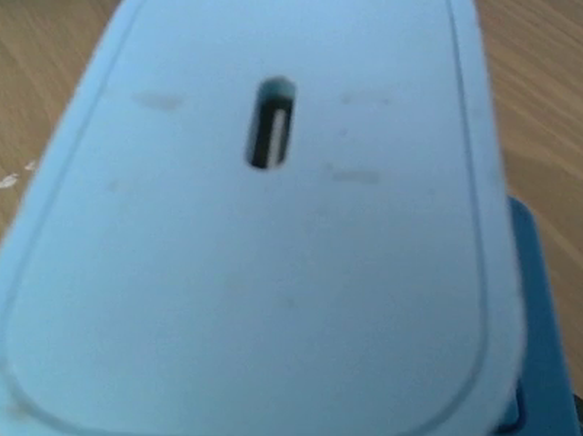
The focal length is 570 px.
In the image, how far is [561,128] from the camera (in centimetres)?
21.5

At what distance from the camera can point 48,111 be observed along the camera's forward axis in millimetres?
234

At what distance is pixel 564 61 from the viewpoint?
0.238 metres

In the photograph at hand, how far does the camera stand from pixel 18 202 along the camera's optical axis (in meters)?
0.207

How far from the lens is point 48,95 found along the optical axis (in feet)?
0.786

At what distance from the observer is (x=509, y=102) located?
8.87 inches

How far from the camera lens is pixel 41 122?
230 mm

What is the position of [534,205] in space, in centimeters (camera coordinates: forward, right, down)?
(19.5, 8.5, -0.4)

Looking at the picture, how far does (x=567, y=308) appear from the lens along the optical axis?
17.1 centimetres

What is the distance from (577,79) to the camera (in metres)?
0.232
